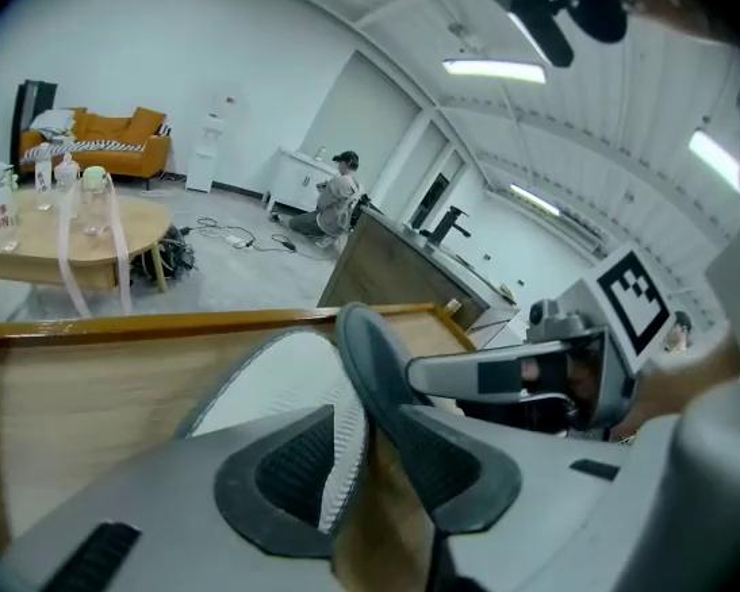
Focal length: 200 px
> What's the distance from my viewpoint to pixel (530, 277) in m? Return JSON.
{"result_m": 3.99}
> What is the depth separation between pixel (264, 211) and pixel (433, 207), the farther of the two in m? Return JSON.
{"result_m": 2.30}
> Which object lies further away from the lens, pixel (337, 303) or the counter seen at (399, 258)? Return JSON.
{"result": "pixel (337, 303)"}
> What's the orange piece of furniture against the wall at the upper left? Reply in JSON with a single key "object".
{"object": "sofa"}
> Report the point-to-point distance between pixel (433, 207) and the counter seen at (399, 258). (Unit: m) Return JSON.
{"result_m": 4.65}
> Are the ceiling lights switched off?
No, they're lit.
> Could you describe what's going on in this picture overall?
A gripper in the foreground is holding a shoe-like item with a pale, ridged sole, above a wooden surface or container. Behind it is a large room with white walls, furniture, cables on the floor and a person in a cap low to the ground. Another gripper-like device carrying a black-and-white square marker is on the right.
